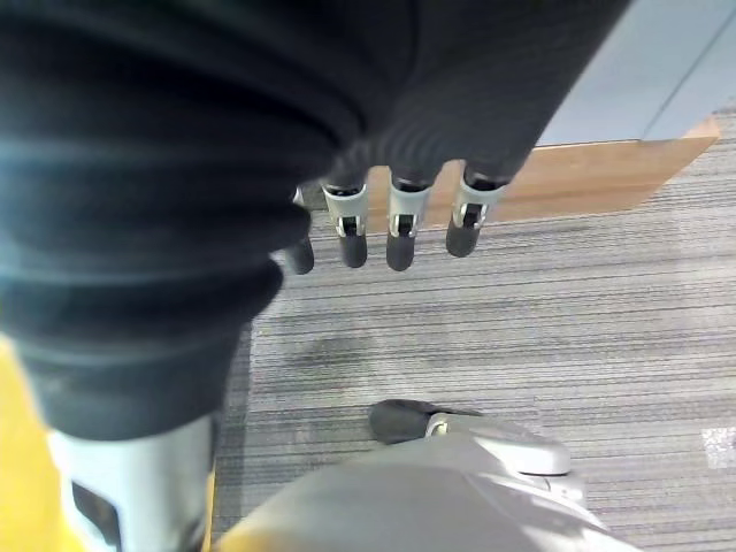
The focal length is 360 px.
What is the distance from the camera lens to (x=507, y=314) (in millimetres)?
566

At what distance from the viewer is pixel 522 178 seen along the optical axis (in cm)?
50.2

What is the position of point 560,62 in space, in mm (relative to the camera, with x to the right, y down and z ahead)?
(43, -47, 74)

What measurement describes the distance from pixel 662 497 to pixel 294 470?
20.04 inches

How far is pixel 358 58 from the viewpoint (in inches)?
2.48

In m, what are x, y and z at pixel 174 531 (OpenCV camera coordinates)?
(-0.037, 0.050, 0.076)

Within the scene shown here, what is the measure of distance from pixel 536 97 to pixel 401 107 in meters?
0.03

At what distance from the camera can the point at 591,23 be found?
0.07m

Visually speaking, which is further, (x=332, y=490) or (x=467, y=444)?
(x=467, y=444)

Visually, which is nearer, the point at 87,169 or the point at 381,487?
the point at 87,169

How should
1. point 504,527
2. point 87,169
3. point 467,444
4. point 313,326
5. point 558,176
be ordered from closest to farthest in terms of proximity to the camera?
point 87,169 < point 504,527 < point 467,444 < point 558,176 < point 313,326

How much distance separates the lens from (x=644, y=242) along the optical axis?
0.56 m

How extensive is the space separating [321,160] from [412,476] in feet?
0.57

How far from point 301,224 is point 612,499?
62.3cm

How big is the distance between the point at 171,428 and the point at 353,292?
55.3 centimetres

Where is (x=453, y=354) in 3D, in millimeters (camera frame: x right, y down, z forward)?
(162, 96, 564)

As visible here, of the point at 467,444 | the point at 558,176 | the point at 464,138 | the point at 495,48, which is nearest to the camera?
the point at 495,48

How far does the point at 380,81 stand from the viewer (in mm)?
71

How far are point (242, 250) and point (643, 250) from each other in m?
0.69

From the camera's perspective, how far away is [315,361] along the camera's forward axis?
1.951ft

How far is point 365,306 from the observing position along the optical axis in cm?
60.5

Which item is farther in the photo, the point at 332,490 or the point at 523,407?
the point at 523,407

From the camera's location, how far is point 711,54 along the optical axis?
13.84 inches
